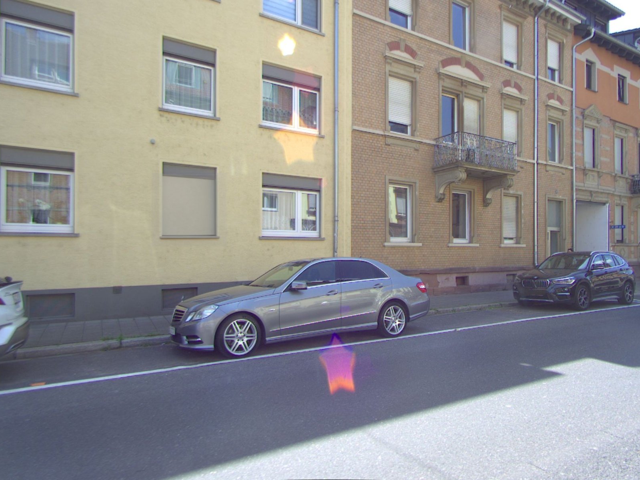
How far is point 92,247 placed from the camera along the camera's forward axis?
27.4 ft

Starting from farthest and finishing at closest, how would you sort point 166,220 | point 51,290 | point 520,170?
1. point 520,170
2. point 166,220
3. point 51,290

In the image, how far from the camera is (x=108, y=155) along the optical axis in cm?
854

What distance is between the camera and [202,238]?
9.49 metres

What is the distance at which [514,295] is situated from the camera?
11.2m

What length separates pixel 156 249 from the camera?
29.4ft

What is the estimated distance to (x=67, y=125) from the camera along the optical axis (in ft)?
26.8

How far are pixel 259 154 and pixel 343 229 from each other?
312 cm

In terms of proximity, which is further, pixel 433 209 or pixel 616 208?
pixel 616 208

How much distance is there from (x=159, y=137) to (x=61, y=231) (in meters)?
2.76

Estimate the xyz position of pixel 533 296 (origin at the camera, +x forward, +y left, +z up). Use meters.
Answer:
(10.93, -6.03, -1.54)

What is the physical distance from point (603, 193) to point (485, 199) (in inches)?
341

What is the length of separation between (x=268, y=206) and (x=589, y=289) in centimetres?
923

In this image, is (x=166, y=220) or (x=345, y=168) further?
(x=345, y=168)

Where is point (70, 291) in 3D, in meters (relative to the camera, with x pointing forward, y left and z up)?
(8.19, 5.08, -1.01)

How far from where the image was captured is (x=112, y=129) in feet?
28.2

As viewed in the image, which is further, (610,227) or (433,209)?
(610,227)

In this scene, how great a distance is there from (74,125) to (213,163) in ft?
9.29

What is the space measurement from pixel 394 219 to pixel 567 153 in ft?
29.0

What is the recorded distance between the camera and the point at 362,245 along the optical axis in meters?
11.7

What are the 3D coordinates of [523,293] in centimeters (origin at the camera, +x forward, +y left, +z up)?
(1112, -585, -146)

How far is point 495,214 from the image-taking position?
1464cm

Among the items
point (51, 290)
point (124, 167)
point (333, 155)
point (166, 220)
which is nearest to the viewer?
point (51, 290)
